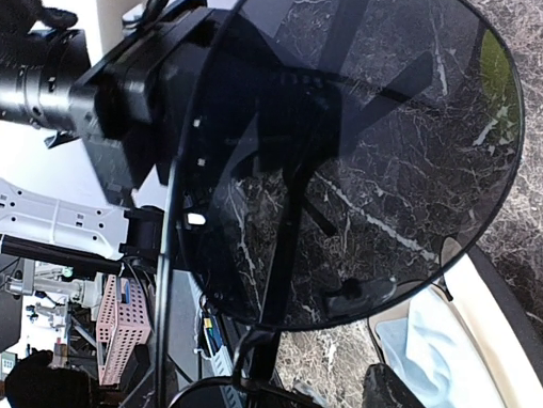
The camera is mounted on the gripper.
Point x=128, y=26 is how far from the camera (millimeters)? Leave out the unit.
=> 131
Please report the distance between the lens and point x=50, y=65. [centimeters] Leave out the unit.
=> 13.8
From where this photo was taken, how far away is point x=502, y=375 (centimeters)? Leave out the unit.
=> 17.1
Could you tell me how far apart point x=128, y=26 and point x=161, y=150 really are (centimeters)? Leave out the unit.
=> 5.5
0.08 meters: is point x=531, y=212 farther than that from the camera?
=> yes
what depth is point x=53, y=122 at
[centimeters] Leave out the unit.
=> 15.0
